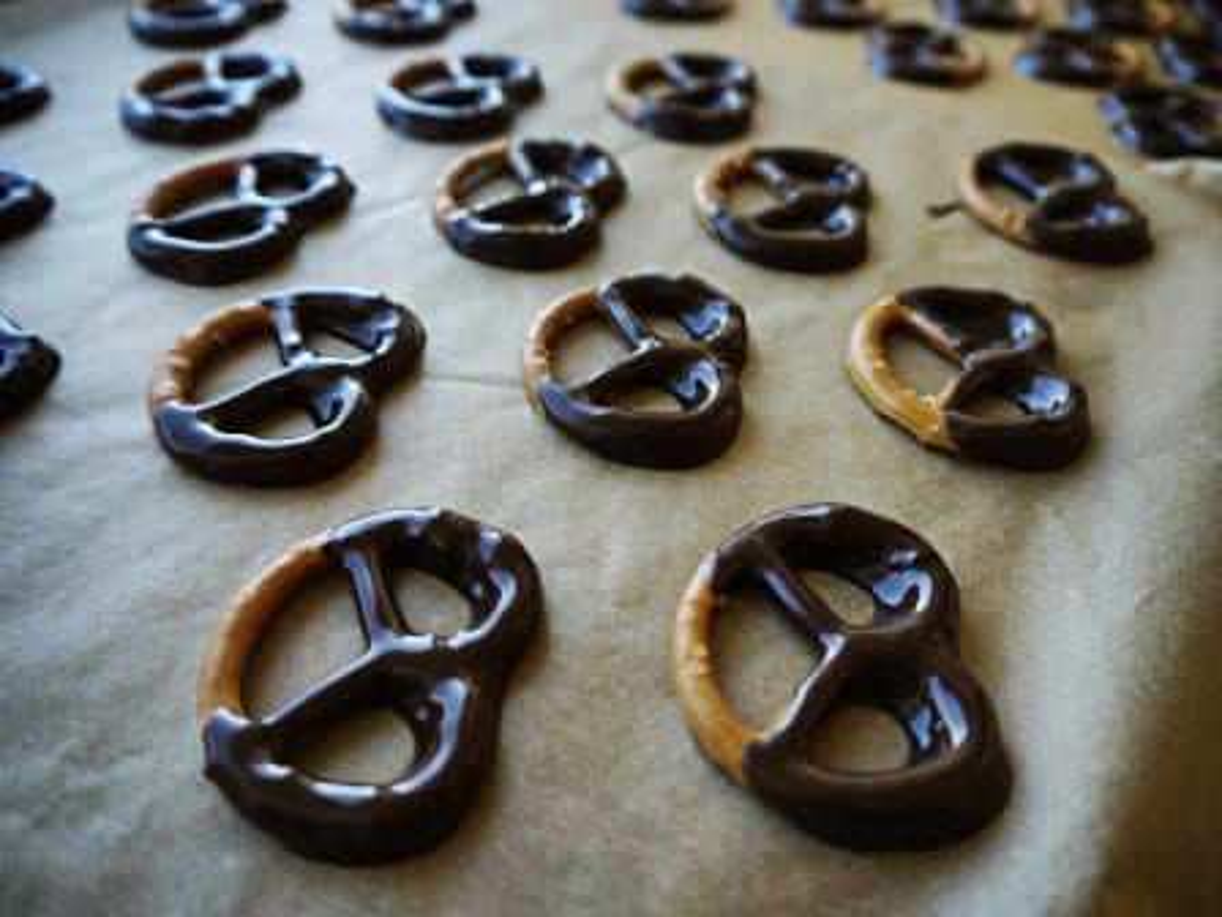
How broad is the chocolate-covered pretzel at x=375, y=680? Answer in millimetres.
roughly 46 mm
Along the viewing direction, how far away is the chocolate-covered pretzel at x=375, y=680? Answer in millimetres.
Roughly 188 mm from the viewpoint.
